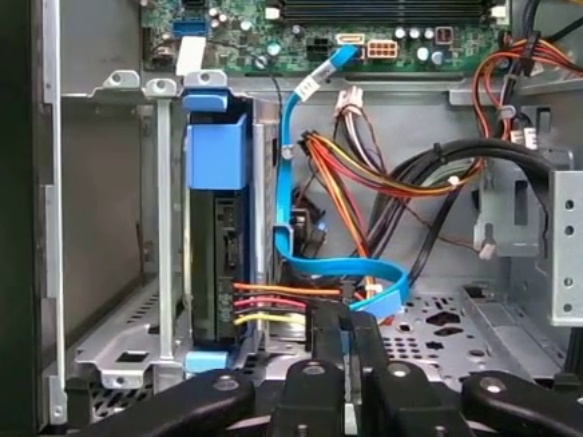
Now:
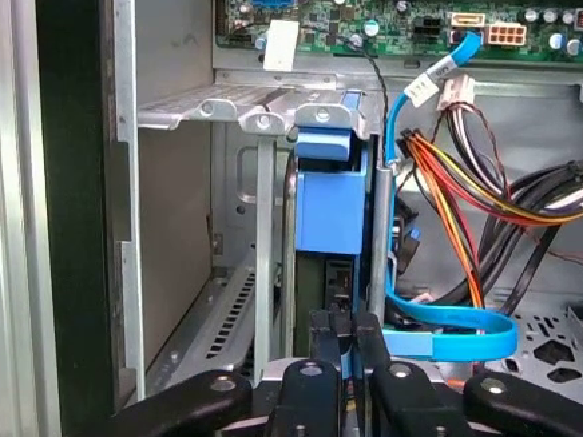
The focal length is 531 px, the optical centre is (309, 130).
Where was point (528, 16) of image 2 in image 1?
[398, 34]
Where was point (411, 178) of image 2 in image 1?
[314, 179]
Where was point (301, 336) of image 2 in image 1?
[199, 269]
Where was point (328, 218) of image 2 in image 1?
[213, 161]
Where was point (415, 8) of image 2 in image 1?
[308, 32]
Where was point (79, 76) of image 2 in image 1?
[14, 51]
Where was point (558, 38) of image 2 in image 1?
[424, 51]
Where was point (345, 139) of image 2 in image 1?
[223, 97]
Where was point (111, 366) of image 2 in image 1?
[34, 293]
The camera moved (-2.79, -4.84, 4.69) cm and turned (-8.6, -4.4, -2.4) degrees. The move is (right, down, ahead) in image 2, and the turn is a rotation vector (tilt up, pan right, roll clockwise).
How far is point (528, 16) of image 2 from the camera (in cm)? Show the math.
In image 1: (398, 34)
Lens distortion: small
With the camera's turn undone = (398, 34) rotated by (8.6, 4.4, 2.4) degrees = (451, -49)
Parallax in x = 451 - 528 = -77 px
Pixels from centre = 451 - 309 = 142 px
Depth = (focal length * move right - pixels from centre * move ahead) / parallax = (531 * (-2.79) - 142 * 4.69) / (-77) = (-1481.49 - 665.98) / (-77) = -2147.47 / (-77) = 27.9 cm
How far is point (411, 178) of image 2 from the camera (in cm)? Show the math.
In image 1: (314, 179)
Lens distortion: small
With the camera's turn undone = (314, 179) rotated by (8.6, 4.4, 2.4) degrees = (355, 100)
Parallax in y = 100 - 178 = -78 px
Pixels from centre = 100 - 130 = -30 px
Depth = (focal length * move down - pixels from centre * move ahead) / parallax = (531 * (-4.84) - (-30) * 4.69) / (-78) = (-2570.04 - (-140.7)) / (-78) = -2429.34 / (-78) = 31.1 cm
